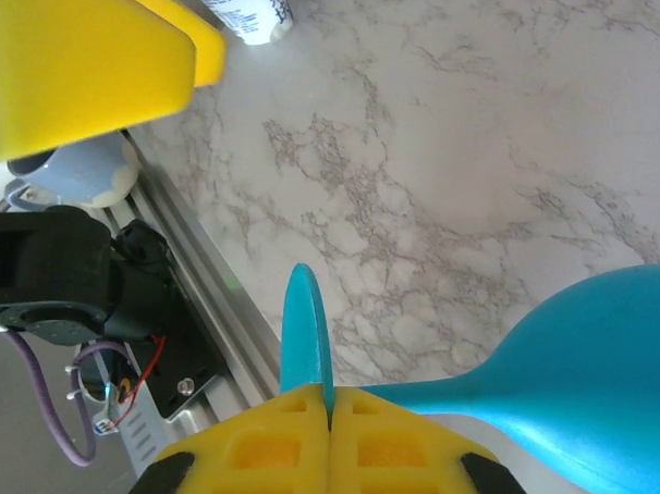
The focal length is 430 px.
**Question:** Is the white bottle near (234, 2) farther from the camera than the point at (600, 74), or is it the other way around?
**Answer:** The white bottle near (234, 2), by depth.

